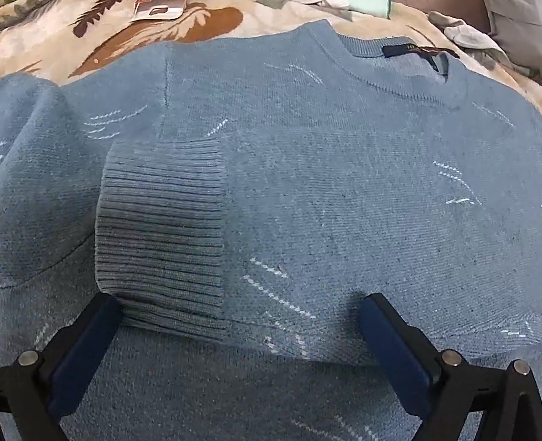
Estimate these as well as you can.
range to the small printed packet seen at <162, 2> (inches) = 9.2
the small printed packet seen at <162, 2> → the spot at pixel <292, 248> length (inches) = 11.7
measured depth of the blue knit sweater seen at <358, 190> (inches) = 5.4
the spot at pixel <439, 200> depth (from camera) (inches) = 5.6
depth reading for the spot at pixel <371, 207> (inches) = 5.2
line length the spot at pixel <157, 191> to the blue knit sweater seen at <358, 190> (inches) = 3.7
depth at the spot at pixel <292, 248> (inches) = 4.7
